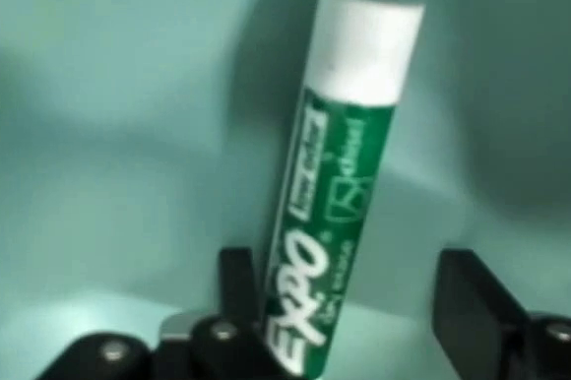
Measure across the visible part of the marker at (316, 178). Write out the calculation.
Actual size ~ 1.8 cm
Edge pixels: (284, 170), (372, 192)
Size in pixels = sqrt((372 - 284)**2 + (192 - 170)**2) = 91 px
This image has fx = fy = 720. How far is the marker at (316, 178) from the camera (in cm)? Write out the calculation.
Depth = focal length * actual size / size in pixels = 720 * 1.8 / 91 = 14.2 cm
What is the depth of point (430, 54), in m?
0.144
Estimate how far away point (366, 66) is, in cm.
13.0
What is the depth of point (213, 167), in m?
0.161
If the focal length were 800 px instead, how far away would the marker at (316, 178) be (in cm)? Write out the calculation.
Depth = focal length * actual size / size in pixels = 800 * 1.8 / 91 = 15.8 cm
